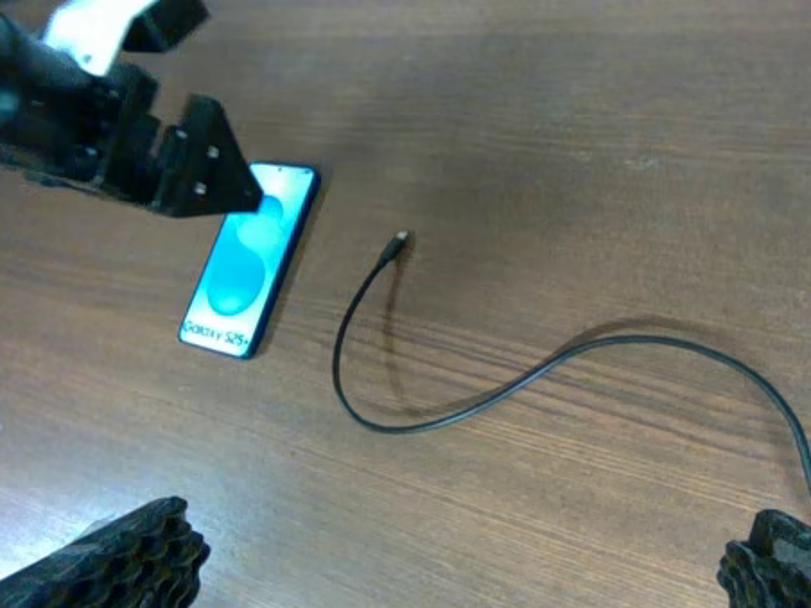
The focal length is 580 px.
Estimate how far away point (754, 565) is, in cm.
9.2
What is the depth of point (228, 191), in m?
0.34
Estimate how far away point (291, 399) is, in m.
0.41
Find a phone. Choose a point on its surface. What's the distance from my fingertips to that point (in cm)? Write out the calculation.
Where the fingertips would meet: pixel (470, 535), depth ≈ 9.5 cm
Phone: pixel (255, 244), depth ≈ 45.2 cm
Ahead = object depth - fingertip depth = 45.2 - 9.5 = 35.7 cm
Right of the fingertips ≈ -16.8 cm
Down from the fingertips ≈ -9.4 cm
Total distance = √(ahead² + right² + down²) = √(35.7² + (-16.8)² + (-9.4)²) = 40.6 cm
